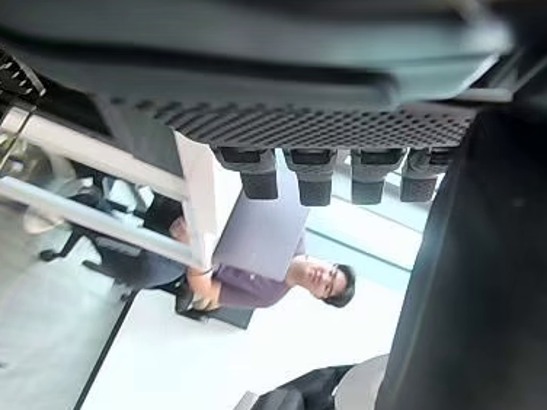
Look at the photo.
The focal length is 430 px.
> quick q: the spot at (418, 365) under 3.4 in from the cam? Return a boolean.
True
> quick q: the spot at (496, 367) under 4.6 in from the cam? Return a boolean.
True
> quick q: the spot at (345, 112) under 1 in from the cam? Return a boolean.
False
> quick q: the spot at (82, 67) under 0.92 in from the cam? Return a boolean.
False
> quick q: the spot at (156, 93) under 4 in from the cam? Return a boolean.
True
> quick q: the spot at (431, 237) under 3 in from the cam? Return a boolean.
True
